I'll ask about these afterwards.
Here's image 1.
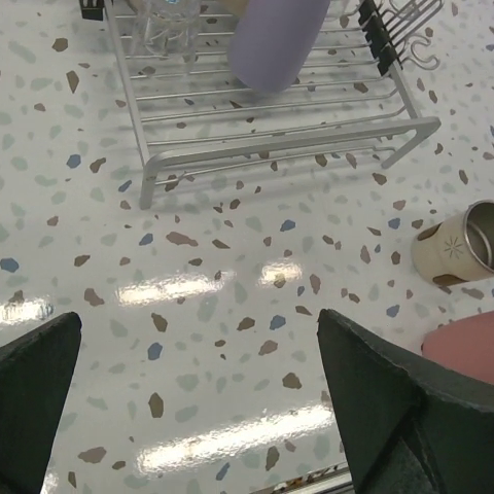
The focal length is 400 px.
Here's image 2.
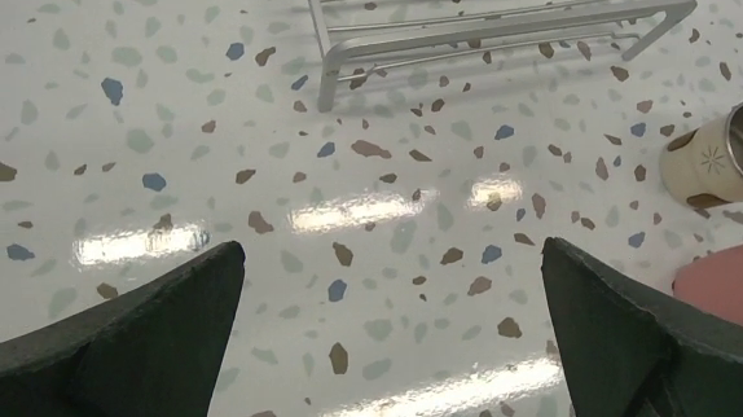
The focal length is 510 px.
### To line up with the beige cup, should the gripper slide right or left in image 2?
right

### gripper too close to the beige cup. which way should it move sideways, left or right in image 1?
left

